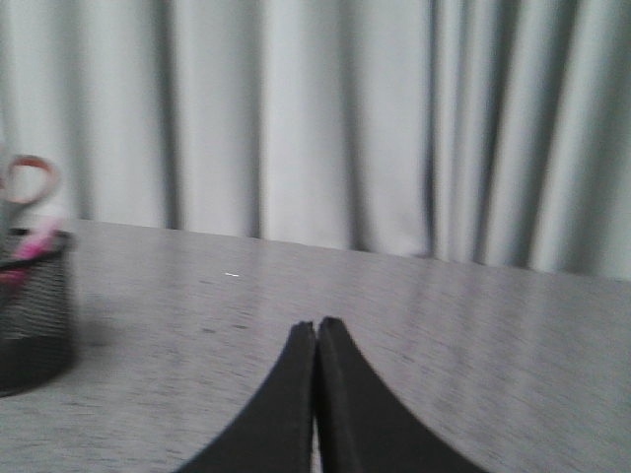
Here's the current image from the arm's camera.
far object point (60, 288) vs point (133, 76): point (133, 76)
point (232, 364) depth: 37.8 centimetres
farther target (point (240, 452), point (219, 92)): point (219, 92)
